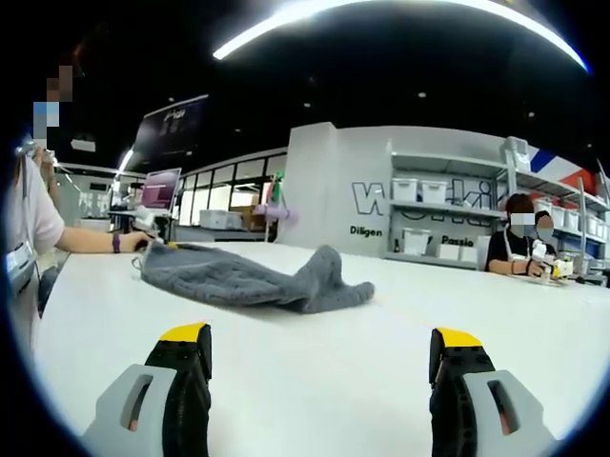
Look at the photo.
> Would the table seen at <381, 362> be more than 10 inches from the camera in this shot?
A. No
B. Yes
A
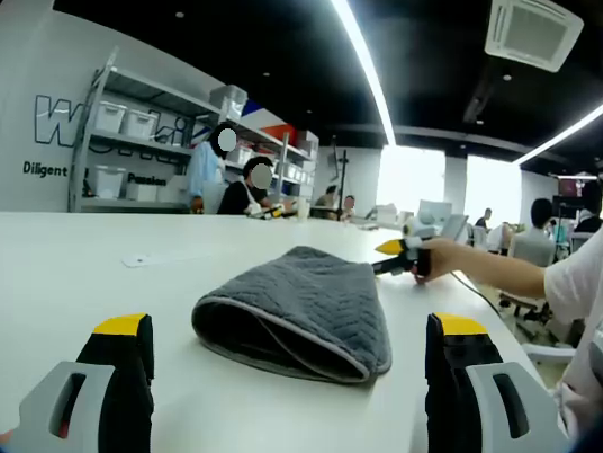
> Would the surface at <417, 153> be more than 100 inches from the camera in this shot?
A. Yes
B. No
A
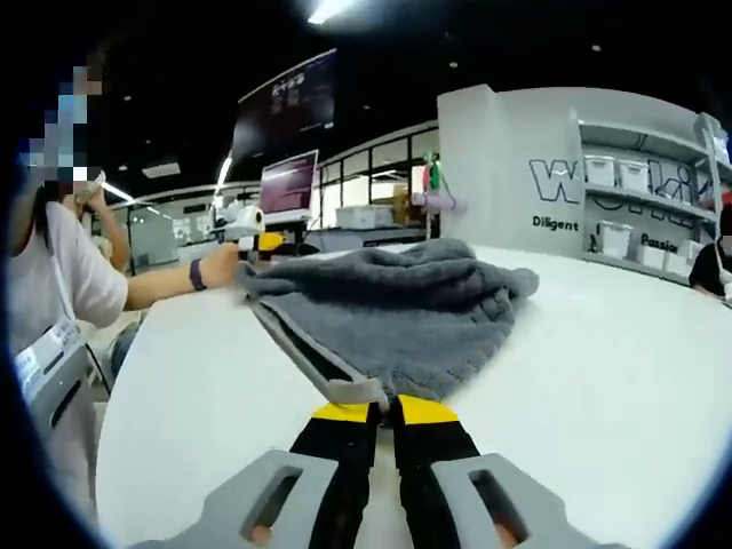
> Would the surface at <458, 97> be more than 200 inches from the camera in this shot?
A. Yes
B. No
B
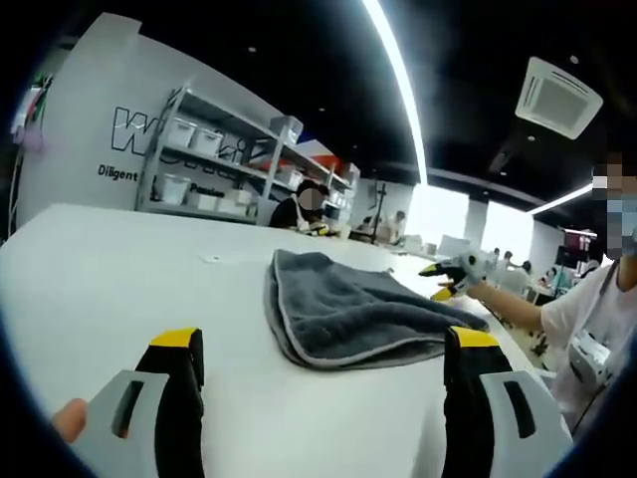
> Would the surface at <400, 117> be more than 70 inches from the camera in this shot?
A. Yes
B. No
A
